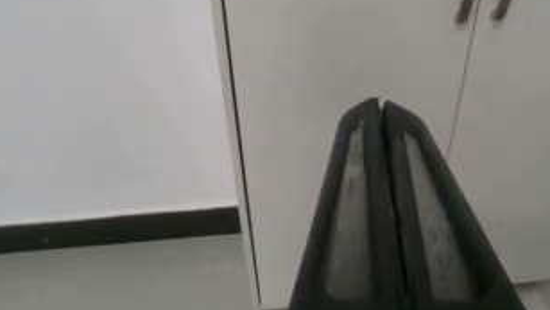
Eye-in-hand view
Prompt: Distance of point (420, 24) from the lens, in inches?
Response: Approximately 24.7 in

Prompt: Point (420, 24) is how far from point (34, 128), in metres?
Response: Approximately 0.744 m

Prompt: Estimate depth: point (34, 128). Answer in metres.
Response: Approximately 1.083 m

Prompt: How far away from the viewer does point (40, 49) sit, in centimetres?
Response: Approximately 97.7 cm

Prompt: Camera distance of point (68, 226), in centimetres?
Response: Approximately 123.6 cm

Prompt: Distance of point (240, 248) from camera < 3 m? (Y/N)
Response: Y

